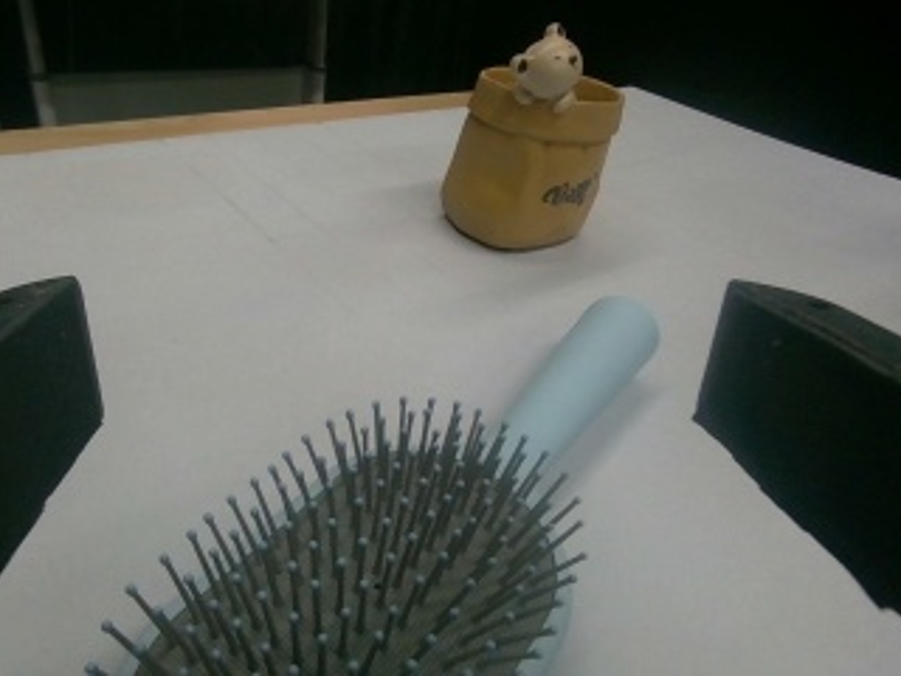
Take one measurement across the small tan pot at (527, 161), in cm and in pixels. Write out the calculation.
True size ≈ 7.2 cm
Edge pixels: (502, 247), (547, 101)
Size in the image = sqrt((547 - 502)^2 + (247 - 101)^2) = 153 px
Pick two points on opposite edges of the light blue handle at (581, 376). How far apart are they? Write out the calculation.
True size ≈ 2.5 cm
Edge pixels: (554, 352), (609, 400)
Size in the image = sqrt((609 - 554)^2 + (400 - 352)^2) = 73 px
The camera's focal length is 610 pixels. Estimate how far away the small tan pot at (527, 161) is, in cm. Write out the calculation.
Depth = focal length * true size / size in the image = 610 * 7.2 / 153 = 28.7 cm
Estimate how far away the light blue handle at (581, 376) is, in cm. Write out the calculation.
Depth = focal length * true size / size in the image = 610 * 2.5 / 73 = 20.9 cm
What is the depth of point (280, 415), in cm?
20.6
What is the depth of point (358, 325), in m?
0.254
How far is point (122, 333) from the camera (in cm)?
23.1
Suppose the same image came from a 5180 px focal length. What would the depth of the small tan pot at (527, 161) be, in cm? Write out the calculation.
Depth = focal length * true size / size in the image = 5180 * 7.2 / 153 = 243.8 cm
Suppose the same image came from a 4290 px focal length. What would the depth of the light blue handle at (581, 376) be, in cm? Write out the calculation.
Depth = focal length * true size / size in the image = 4290 * 2.5 / 73 = 146.9 cm
